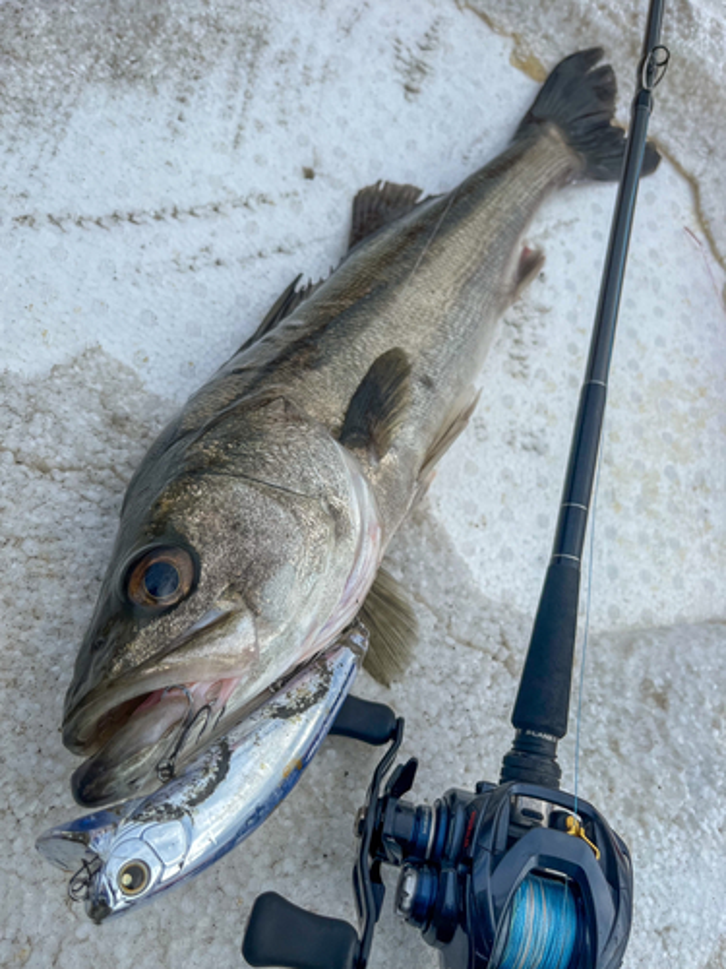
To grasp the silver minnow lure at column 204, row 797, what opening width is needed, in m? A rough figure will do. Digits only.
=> 0.03
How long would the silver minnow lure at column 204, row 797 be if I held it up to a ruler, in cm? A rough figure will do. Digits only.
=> 13
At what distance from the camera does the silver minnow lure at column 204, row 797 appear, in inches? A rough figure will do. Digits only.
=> 13
